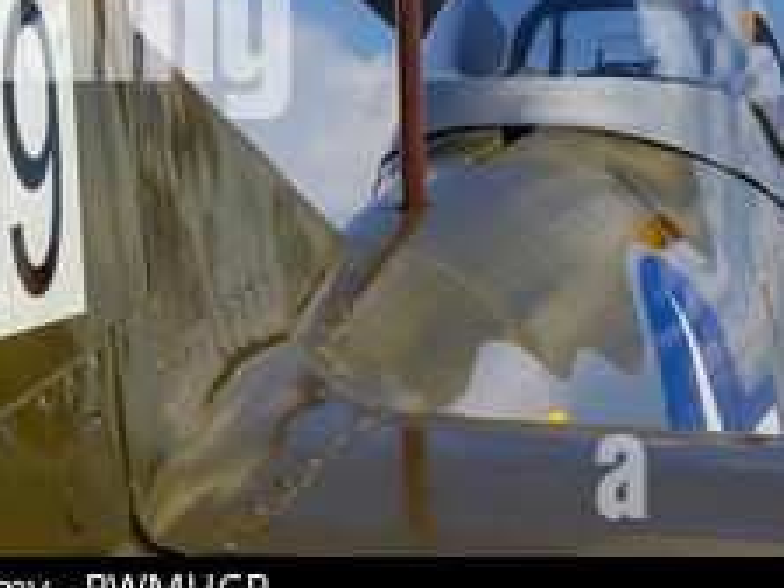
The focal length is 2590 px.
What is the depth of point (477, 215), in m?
4.91
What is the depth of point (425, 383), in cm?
421.6
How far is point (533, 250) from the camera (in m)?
4.82
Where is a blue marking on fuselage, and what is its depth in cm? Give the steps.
Pixel: (684, 355)
Endpoints: (642, 260), (740, 428)
Size in pixels = √((740 - 642)² + (428 - 260)²) = 194 px
Actual size ≈ 37.4 cm
Depth = focal length · actual size / size in pixels = 2590 · 37.4 / 194 = 499.3 cm
